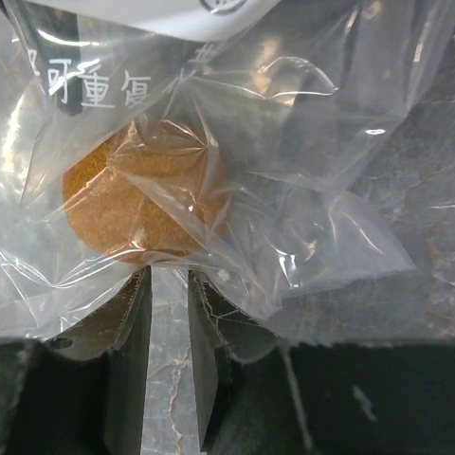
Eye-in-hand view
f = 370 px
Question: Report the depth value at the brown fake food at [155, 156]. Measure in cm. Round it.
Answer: 15

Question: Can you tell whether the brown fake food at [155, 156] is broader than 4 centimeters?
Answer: yes

